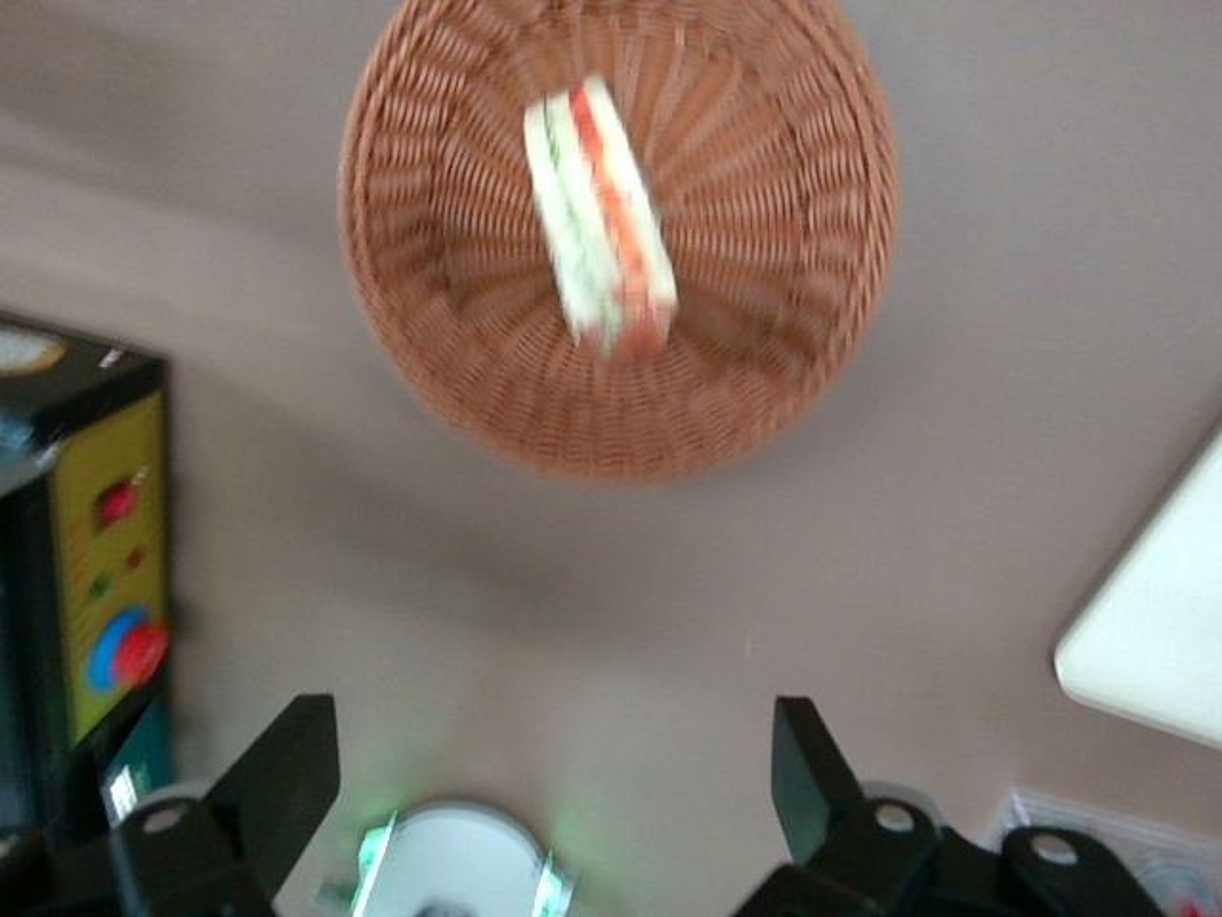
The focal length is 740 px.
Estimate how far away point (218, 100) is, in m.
0.430
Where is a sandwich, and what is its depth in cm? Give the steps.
Position in the image: (602, 218)
Edges: (545, 231), (649, 204)
Apparent size = √((649 − 545)² + (231 − 204)²) = 107 px
Real size ≈ 5.1 cm
Depth = focal length × real size / apparent size = 740 × 5.1 / 107 = 35.3 cm
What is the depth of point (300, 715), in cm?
13.5
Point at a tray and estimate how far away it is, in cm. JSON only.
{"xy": [1156, 640], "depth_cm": 52.6}
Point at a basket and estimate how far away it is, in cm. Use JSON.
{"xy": [764, 365], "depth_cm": 44.2}
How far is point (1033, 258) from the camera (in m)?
0.429
